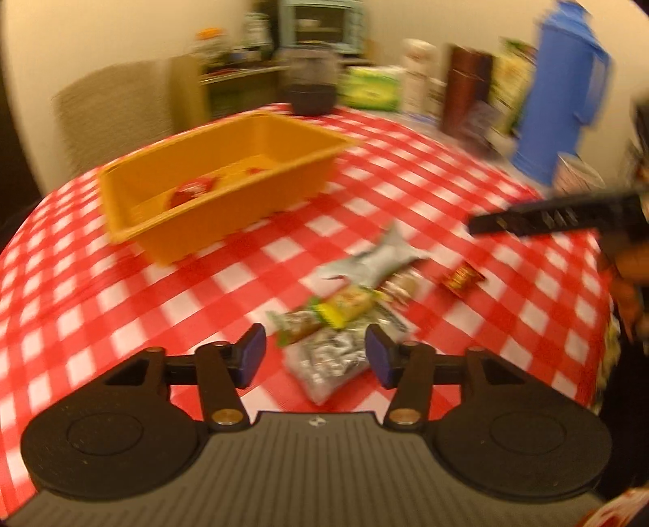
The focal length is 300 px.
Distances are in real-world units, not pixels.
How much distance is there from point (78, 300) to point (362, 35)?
1.589 meters

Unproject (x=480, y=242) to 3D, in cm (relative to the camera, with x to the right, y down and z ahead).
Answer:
(17.9, -1.5, 29.8)

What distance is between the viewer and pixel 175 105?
1157 millimetres

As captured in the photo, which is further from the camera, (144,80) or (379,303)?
(144,80)

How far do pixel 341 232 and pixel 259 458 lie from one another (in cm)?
27.4

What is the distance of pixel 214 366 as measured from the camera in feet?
0.270

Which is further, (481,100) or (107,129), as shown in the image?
(107,129)

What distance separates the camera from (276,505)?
3.6 centimetres

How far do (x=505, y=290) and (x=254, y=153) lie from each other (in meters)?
0.397

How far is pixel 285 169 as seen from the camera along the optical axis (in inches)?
10.88

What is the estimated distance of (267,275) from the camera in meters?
0.268

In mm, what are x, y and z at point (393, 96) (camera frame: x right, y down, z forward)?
(187, -387, 645)

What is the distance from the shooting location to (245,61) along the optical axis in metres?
1.048

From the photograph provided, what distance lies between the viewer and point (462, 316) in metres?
0.228

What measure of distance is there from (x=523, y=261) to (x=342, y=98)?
1.946 ft

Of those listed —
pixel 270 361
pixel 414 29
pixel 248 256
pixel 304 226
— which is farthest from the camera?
pixel 414 29

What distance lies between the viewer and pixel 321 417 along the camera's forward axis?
6.1cm
